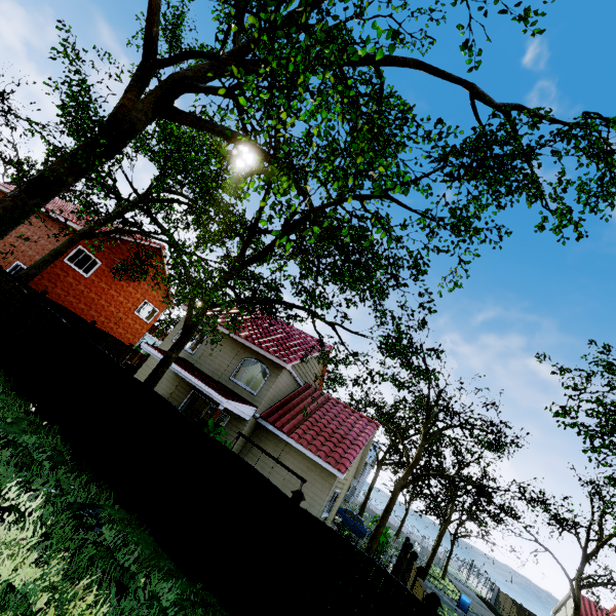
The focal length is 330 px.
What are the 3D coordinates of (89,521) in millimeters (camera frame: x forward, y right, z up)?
(6641, -4285, -4195)

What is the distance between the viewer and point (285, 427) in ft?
56.6

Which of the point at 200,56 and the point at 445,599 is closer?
the point at 200,56

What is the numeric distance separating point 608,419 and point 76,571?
43.7 ft

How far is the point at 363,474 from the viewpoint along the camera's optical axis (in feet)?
162

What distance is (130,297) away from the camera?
2698 centimetres

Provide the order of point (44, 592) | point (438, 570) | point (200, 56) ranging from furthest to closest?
point (438, 570) → point (200, 56) → point (44, 592)

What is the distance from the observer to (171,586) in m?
6.33

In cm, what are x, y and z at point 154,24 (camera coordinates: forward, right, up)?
(926, -434, 803)

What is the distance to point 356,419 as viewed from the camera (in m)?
19.4

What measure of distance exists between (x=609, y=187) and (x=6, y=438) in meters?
22.5

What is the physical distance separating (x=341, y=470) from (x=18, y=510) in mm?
12386

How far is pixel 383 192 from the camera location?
6849mm

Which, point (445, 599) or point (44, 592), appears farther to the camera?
point (445, 599)

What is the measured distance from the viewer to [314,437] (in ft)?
56.4

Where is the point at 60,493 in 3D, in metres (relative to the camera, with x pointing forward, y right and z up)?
(7.02, -5.15, -3.86)

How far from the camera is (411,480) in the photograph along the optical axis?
63.9ft

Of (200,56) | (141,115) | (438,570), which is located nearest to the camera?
(200,56)

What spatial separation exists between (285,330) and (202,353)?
5592 millimetres

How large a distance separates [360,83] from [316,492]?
21.1 metres

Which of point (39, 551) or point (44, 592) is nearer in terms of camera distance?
point (44, 592)

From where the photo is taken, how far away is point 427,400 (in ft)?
71.2

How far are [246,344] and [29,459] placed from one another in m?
11.9
